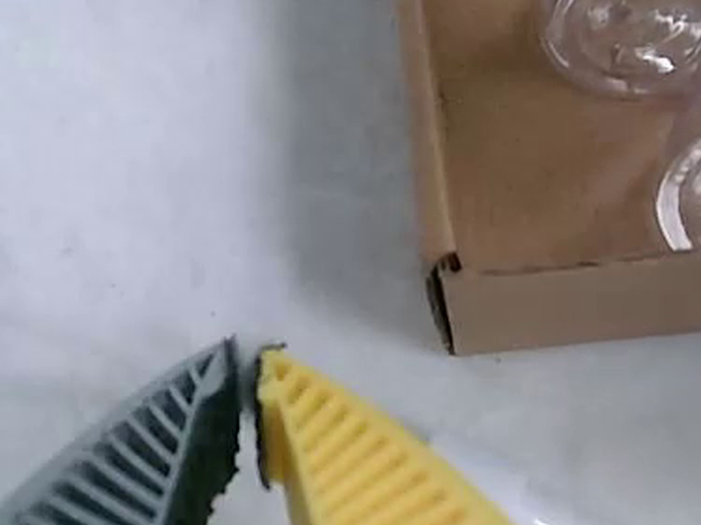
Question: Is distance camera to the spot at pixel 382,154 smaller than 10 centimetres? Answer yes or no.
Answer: no

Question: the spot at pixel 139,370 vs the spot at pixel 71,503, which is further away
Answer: spot at pixel 139,370

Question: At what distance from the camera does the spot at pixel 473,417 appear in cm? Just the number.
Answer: 16.5

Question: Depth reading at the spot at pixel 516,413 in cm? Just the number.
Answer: 16.4

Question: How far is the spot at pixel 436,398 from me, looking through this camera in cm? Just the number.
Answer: 16.8

